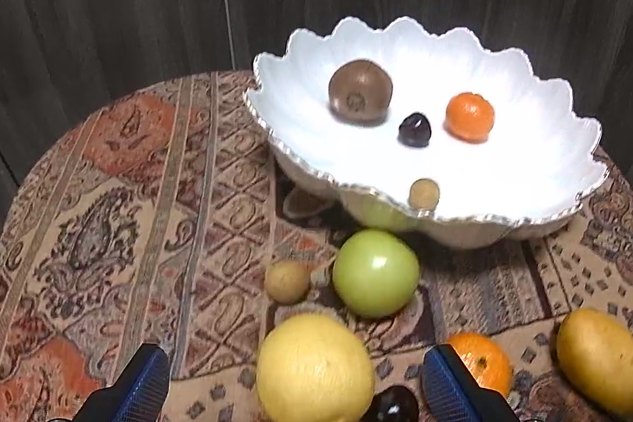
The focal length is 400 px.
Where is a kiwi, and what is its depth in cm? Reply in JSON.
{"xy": [360, 92], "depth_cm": 31.1}
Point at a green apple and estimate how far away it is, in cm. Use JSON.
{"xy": [376, 272], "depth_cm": 20.7}
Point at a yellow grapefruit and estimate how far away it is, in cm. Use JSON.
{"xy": [315, 377], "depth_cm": 15.9}
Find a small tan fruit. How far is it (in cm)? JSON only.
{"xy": [423, 193], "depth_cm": 26.3}
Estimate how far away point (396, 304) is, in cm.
21.1
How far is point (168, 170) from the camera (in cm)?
31.8
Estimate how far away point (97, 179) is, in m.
0.31
